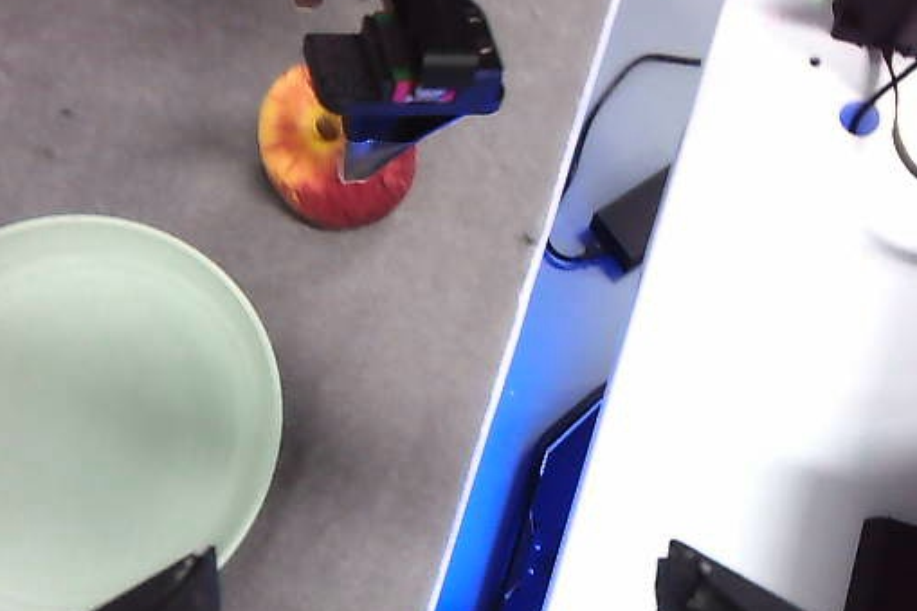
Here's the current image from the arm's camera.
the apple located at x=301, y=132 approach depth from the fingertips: 0.256 m
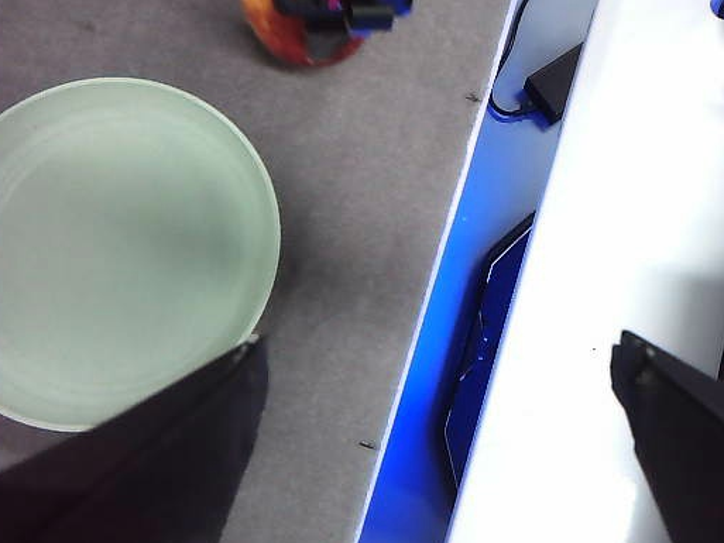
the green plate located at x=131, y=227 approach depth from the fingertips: 0.240 m
